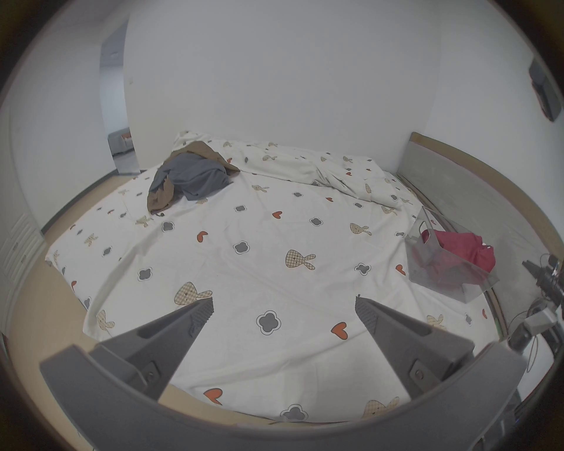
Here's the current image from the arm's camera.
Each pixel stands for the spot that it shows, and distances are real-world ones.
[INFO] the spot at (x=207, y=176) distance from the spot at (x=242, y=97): 86.3 centimeters
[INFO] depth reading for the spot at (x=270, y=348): 23.5 centimeters
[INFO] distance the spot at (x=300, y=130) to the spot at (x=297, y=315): 122.3 centimeters
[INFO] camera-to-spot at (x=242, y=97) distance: 93.4 centimeters
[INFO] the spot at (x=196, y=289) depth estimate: 30.6 centimeters
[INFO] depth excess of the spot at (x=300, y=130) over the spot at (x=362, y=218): 50.0 centimeters
